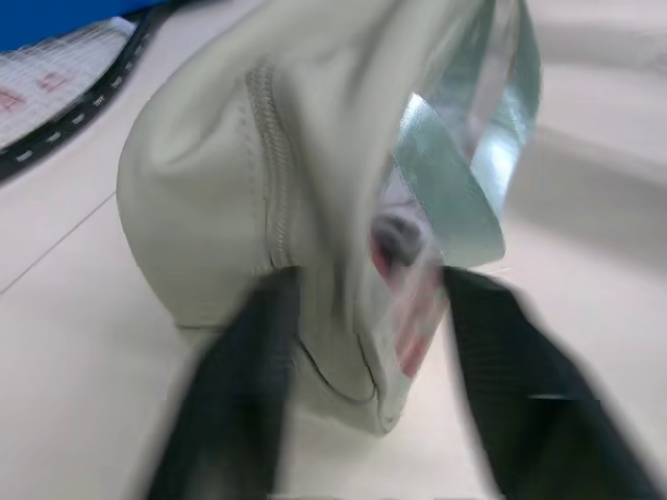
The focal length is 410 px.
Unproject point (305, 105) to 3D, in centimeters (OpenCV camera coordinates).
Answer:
(-0.6, -3.4, 9.4)

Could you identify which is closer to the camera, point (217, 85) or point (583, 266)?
point (217, 85)

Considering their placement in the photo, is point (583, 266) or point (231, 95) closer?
point (231, 95)

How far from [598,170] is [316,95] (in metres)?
0.26

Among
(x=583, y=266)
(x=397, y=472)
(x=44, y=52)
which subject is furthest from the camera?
(x=44, y=52)

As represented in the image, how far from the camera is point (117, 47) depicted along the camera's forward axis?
0.43 meters

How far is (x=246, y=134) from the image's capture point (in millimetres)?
100

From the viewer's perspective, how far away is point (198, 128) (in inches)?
4.13

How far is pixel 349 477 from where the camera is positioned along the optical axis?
17.1 cm

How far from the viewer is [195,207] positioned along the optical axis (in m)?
0.10

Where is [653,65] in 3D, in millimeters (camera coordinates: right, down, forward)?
(281, -166, 354)

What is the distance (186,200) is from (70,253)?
0.708ft

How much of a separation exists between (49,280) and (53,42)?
0.34 metres

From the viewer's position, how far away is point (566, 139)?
0.30 m

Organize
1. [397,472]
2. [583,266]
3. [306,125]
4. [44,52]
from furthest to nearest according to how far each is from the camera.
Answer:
[44,52] → [583,266] → [397,472] → [306,125]

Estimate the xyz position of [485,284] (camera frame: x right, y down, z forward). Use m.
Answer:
(0.033, 0.007, 0.089)

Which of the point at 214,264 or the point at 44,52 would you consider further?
the point at 44,52

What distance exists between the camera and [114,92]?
384 millimetres

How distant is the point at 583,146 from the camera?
0.957ft

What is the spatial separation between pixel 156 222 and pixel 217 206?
0.02m

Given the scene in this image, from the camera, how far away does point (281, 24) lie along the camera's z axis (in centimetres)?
12.5

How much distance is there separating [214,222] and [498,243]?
98 mm
